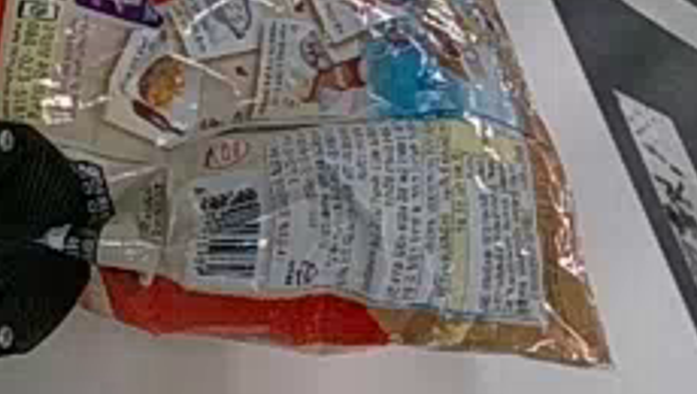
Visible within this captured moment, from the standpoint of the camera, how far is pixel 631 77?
3.009 meters

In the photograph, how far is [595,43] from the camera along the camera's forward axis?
2.979m

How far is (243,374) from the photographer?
10.12 inches

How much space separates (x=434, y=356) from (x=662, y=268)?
261 mm

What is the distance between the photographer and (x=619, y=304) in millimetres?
444

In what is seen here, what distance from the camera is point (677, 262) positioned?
7.567ft

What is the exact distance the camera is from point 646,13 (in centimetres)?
366.2

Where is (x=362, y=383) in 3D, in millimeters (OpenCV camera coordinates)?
(5, 82, 288)

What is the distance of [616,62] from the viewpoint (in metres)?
3.004

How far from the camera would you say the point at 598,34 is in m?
3.059

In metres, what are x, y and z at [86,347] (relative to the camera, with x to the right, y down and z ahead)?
(-0.095, 0.055, 0.229)

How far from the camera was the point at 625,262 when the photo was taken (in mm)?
479

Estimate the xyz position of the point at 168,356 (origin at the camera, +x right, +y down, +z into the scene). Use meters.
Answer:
(-0.069, 0.061, 0.244)
